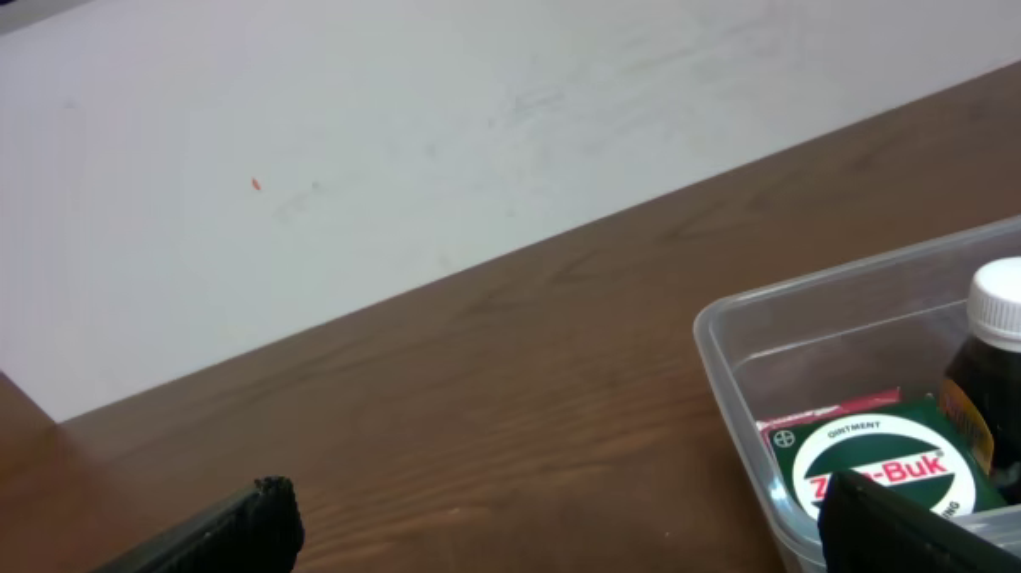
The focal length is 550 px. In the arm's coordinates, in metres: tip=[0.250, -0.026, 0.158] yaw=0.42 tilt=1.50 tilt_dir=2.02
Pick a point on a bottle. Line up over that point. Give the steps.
Bottle: at (1018, 365)
Spot straight below the gripper: below the picture
Error right in the picture ≈ 0.143 m
Error up in the picture ≈ 0.083 m
Picture right, in the arm's axes = (cos(yaw), sin(yaw)) = (cos(0.42), sin(0.42)) = (0.913, 0.408)
Picture up, in the arm's axes = (-sin(yaw), cos(yaw)) = (-0.408, 0.913)
Move = error right × picture right + error up × picture up = 0.143 × (0.913, 0.408) + 0.083 × (-0.408, 0.913) = (0.097, 0.134) m
Target = tip + move = (0.250, -0.026) + (0.097, 0.134) = (0.347, 0.108) m
Length of the move = √(0.097² + 0.134²) = 0.165 m
Lined up before the move (within 0.02 m)? 0.165 ≥ 0.02, so no
